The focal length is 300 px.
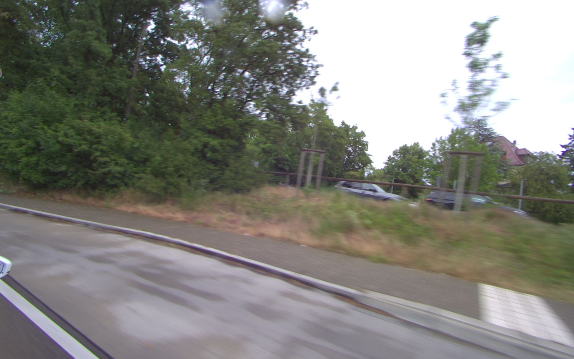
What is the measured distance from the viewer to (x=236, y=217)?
9931 millimetres

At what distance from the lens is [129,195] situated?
10.3m

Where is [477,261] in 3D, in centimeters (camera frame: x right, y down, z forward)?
(418, 157, 653)

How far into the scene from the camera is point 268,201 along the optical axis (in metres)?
11.1

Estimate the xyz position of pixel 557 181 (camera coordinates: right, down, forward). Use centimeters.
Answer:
(3233, -75, 3548)

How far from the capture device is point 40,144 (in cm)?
944

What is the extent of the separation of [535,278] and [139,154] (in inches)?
495

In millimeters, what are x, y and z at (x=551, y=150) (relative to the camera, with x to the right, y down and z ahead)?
(31166, -4192, 34996)

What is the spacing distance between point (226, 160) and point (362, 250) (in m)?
6.88

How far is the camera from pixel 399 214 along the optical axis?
9232 millimetres

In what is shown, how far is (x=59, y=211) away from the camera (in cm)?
814

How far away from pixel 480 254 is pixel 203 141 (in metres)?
9.69

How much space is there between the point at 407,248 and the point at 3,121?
13.8 metres

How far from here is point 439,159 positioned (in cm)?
3159

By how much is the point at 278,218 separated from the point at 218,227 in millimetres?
1973

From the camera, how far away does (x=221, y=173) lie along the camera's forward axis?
12151 mm

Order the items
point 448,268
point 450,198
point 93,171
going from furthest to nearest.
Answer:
point 450,198, point 93,171, point 448,268

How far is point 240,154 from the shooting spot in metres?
12.4

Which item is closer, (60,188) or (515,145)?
(60,188)

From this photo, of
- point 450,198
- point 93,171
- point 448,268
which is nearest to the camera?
point 448,268

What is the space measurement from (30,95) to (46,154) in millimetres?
2040

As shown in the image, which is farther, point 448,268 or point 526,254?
point 526,254
